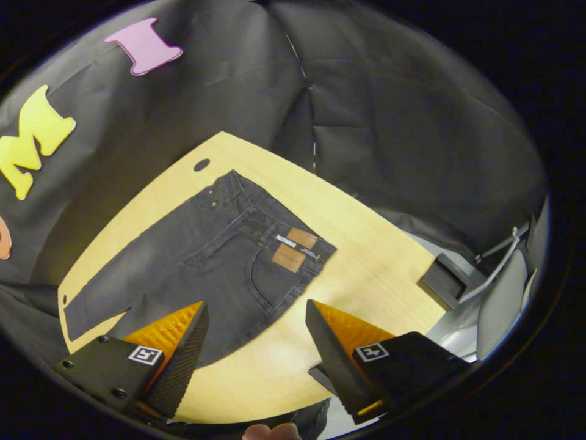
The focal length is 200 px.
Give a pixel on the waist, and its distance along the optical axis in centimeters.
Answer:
(284,235), 29.0 centimeters

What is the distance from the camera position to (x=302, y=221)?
309 mm

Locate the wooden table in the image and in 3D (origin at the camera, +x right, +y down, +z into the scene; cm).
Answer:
[364, 269], at (9.9, 7.4, 24.8)

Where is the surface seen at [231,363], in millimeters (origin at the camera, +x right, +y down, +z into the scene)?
(-70, 218, 184)

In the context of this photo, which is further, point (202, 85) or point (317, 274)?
point (202, 85)

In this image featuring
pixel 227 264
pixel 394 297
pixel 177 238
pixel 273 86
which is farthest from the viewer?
pixel 273 86

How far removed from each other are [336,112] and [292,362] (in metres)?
0.865

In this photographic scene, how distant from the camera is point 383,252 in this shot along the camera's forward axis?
256mm

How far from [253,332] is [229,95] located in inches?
27.99

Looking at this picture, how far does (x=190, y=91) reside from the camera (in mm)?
409

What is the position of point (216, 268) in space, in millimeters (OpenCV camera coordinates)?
(-115, 85, 273)

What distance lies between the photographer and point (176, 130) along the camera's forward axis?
0.465m

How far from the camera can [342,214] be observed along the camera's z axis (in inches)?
12.04

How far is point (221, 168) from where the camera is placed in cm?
44.5

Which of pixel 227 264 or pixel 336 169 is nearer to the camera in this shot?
pixel 227 264

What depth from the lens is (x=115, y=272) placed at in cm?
29.6

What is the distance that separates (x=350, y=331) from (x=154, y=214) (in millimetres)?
494

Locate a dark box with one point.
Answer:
[443,281]

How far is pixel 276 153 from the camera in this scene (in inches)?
29.54

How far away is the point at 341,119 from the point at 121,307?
0.984 metres
